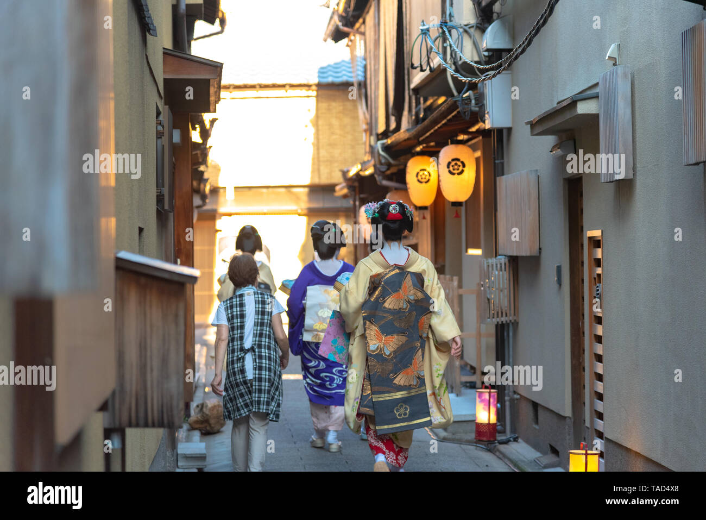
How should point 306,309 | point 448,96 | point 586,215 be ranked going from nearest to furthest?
point 586,215 < point 306,309 < point 448,96

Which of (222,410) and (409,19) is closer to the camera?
(222,410)

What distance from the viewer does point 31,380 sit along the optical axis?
242 cm

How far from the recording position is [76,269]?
2484 millimetres

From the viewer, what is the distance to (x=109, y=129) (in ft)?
10.5

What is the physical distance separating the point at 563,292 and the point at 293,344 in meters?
3.10

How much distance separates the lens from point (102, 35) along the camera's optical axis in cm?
305

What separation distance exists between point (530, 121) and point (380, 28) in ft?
33.9

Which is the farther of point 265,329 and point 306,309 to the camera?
point 306,309

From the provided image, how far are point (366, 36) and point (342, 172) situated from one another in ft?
12.3

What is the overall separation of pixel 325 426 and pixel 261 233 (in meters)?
16.8

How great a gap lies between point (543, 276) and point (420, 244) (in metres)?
8.46

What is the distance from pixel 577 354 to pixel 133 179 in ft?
15.5

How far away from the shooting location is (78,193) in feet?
8.33

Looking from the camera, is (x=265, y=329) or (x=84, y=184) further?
(x=265, y=329)

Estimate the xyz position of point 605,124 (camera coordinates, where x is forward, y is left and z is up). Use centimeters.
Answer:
(602, -202, 108)

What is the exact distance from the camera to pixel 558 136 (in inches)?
303

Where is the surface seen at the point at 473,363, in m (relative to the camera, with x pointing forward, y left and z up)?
(12.85, -2.05, -1.77)

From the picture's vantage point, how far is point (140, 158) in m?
5.27

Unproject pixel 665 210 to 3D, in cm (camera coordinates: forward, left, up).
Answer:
(538, -223, 35)

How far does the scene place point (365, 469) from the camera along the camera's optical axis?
7.31 metres

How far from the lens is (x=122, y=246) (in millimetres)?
4285

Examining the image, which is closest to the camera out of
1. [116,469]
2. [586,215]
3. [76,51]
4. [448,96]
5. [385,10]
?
[76,51]
